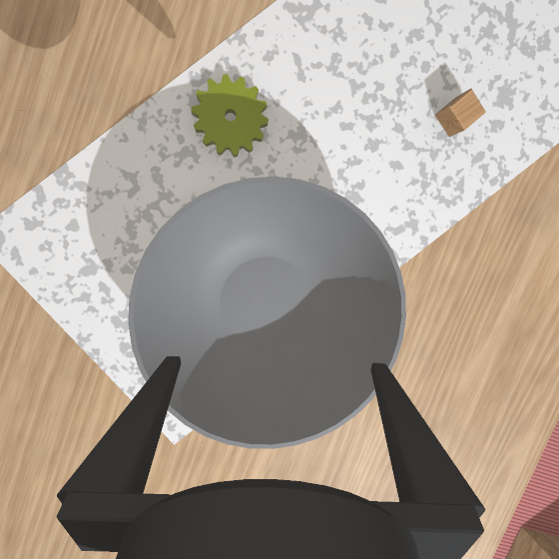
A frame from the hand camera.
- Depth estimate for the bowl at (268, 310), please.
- Close to 10.2 inches.
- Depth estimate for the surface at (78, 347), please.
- Close to 9.9 inches.
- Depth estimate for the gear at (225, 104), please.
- Close to 9.1 inches.
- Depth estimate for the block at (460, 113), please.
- Close to 9.5 inches.
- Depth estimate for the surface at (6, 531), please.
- Close to 10.3 inches.
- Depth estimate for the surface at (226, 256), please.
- Close to 9.7 inches.
